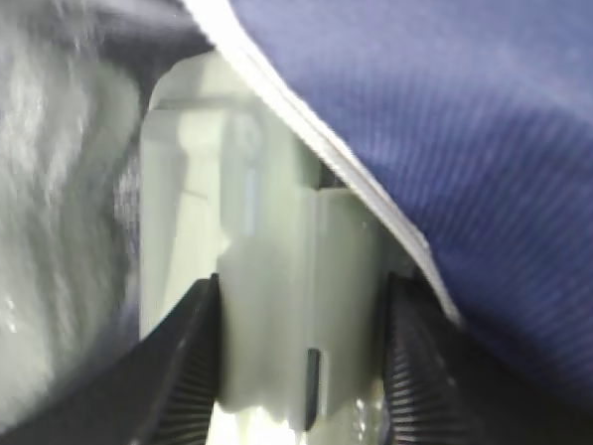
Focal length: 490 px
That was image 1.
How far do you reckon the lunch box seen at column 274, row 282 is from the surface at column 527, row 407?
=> 46 mm
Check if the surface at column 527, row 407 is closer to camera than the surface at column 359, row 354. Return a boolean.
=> true
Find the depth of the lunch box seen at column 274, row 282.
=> 93 mm
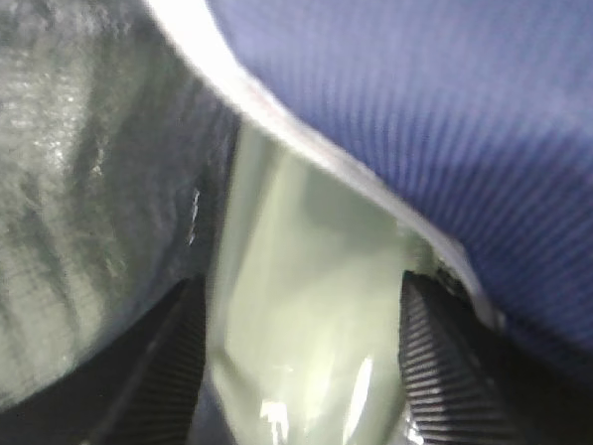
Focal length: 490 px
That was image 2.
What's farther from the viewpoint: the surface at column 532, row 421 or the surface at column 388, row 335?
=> the surface at column 388, row 335
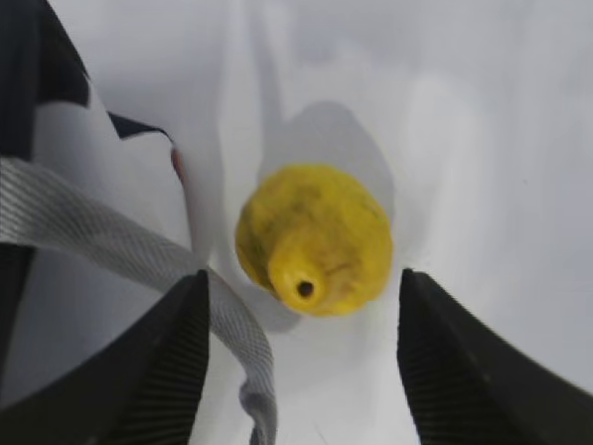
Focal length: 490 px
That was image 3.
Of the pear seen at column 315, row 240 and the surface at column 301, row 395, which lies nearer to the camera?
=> the pear seen at column 315, row 240
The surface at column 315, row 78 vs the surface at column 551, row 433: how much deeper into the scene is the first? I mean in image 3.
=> 208 mm
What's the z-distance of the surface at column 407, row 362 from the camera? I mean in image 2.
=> 110 mm
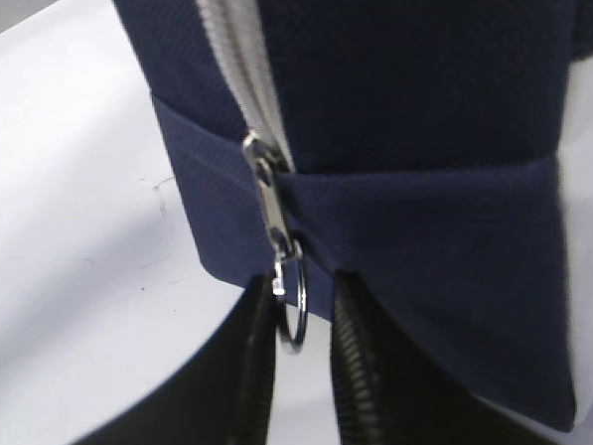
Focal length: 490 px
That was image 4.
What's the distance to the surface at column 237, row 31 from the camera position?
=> 76 mm
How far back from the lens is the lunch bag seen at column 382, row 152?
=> 93 mm
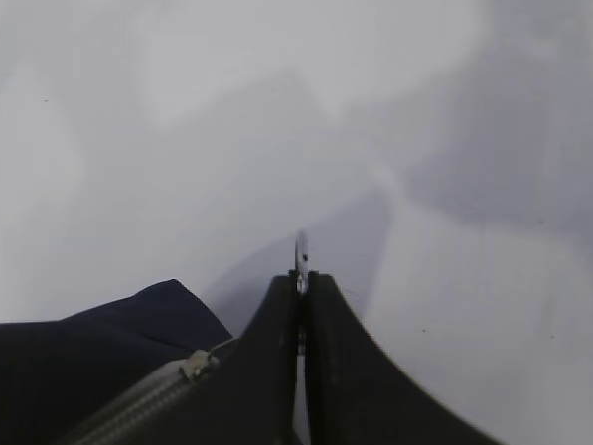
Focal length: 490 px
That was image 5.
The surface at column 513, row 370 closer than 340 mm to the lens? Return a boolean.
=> true
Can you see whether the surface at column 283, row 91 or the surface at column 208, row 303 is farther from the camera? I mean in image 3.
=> the surface at column 283, row 91
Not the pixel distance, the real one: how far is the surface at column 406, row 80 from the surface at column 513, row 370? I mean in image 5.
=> 167 mm
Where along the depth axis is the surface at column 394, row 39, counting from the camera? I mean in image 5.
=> 301 mm
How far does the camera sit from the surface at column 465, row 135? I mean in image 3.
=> 247 mm
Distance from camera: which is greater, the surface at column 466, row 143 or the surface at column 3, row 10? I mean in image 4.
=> the surface at column 3, row 10
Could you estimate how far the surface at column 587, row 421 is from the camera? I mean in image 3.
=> 63 mm
